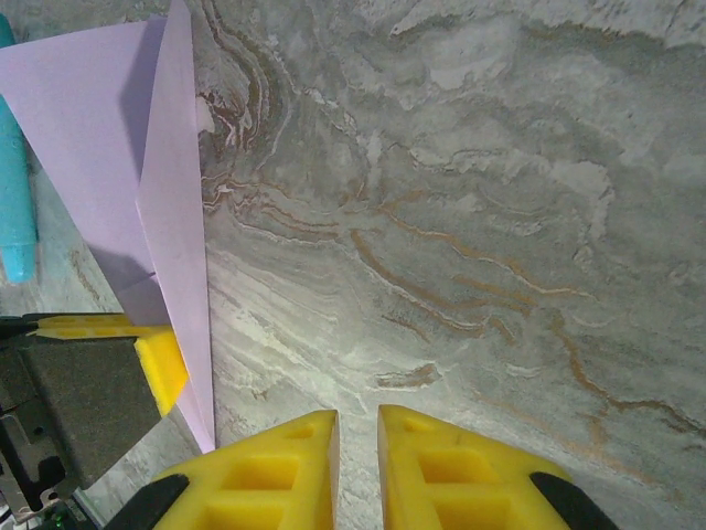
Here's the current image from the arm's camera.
Q: How far would the fingers have to move in a straight line to touch the marker?
[A] 43.0 cm [B] 88.5 cm
A: A
